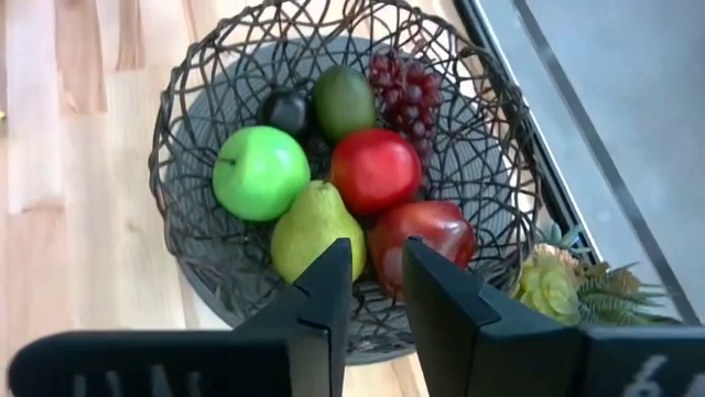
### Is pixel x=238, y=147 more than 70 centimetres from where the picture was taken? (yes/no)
no

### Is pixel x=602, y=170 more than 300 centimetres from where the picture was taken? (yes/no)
no

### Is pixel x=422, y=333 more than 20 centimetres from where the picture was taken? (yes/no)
no

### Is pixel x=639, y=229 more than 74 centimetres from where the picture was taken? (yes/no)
yes

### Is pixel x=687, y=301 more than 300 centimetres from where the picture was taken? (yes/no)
no

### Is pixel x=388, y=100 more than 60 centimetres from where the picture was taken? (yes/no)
no

